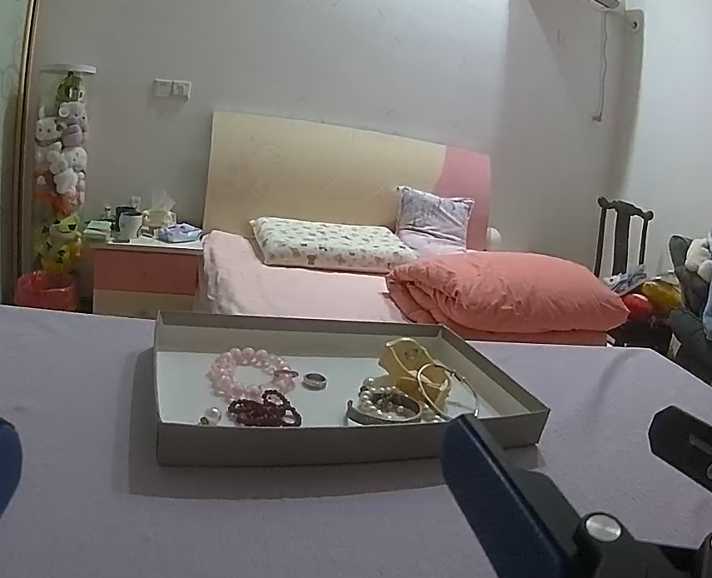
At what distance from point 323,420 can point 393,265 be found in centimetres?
170.8

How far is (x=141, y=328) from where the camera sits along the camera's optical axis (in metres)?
0.51

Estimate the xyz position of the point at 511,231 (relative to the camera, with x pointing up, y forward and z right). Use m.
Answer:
(0.327, 2.900, 0.925)

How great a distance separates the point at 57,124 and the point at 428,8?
6.263 ft

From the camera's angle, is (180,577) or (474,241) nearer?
(180,577)

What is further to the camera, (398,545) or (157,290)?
(157,290)

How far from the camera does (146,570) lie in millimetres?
220

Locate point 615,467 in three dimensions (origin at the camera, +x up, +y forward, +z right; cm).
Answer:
(-15.8, 40.6, 24.7)

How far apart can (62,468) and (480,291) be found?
1278 mm

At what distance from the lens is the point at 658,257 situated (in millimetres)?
2743

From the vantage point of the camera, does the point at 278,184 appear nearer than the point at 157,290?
No

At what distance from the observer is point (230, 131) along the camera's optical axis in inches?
85.63

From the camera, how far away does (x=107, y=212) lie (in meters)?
2.11

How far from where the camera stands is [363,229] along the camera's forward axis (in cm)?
239.7

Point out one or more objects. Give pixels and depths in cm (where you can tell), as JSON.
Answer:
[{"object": "pink bead bracelet", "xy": [244, 369]}, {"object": "dark red bead bracelet", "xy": [265, 409]}, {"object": "shallow grey box tray", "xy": [319, 446], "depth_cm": 33.9}, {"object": "metal ring", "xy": [315, 380]}]

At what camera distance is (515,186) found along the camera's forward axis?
2828mm

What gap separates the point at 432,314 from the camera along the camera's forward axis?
1609mm

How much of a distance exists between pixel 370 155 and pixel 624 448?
213.8 centimetres
